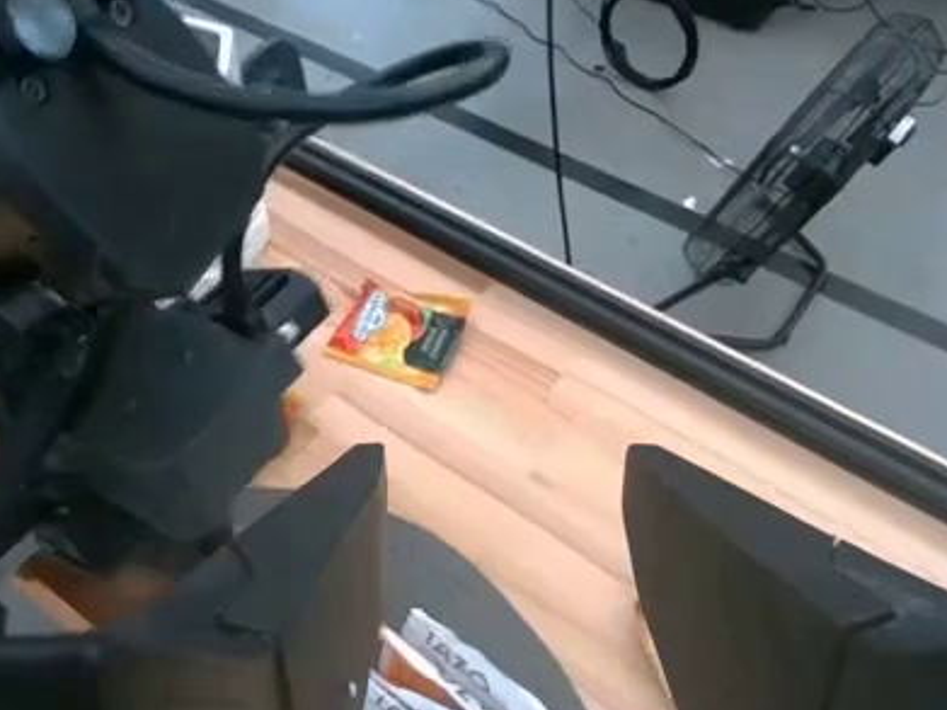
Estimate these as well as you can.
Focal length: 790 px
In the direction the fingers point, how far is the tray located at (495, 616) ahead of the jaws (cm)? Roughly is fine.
Something like 22 cm.
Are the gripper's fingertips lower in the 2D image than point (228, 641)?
No.
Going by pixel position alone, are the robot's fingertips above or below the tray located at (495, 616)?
The robot's fingertips appear above the tray located at (495, 616) in the photo.
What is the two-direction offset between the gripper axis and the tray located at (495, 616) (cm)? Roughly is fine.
Move the gripper 2 cm to the right and 21 cm down.
